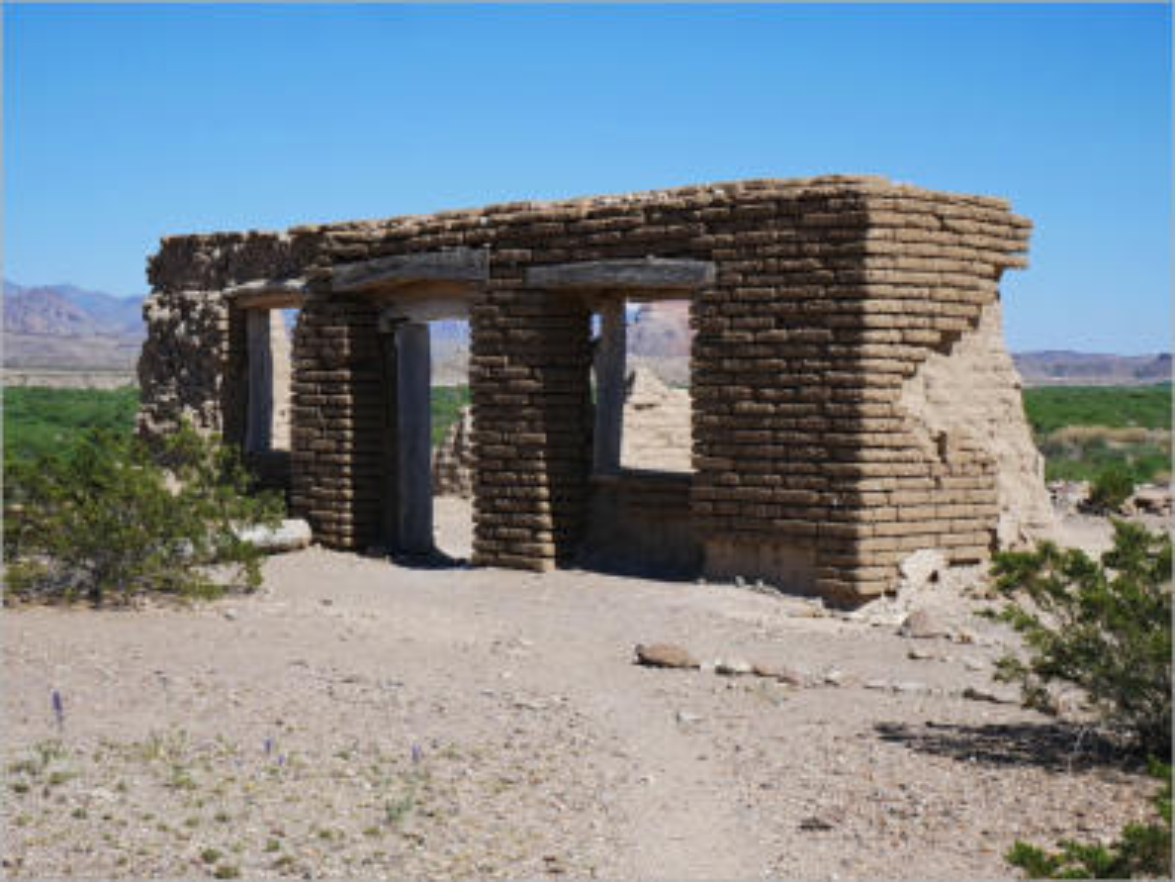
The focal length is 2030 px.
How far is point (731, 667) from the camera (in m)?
11.67
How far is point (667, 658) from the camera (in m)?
12.03
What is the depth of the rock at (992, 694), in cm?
1084.2
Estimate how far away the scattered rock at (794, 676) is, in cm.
1147.4
